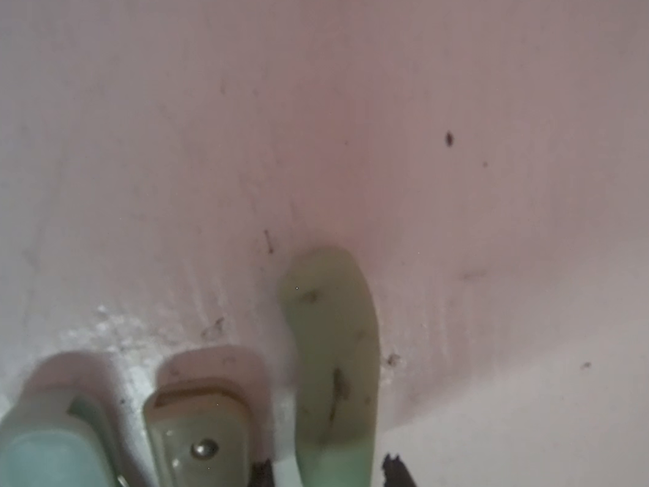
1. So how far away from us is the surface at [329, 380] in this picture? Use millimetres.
The camera is separated from the surface at [329, 380] by 86 mm.
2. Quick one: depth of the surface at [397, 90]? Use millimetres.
In this image, the depth of the surface at [397, 90] is roughly 79 mm.
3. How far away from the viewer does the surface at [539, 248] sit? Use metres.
In this image, the depth of the surface at [539, 248] is roughly 0.093 m.
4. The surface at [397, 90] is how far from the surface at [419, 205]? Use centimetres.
The estimated distance from the surface at [397, 90] to the surface at [419, 205] is 2.2 cm.
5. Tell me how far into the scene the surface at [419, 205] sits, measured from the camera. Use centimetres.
In camera coordinates, the surface at [419, 205] has a depth of 8.6 cm.
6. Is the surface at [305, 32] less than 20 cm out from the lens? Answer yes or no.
yes
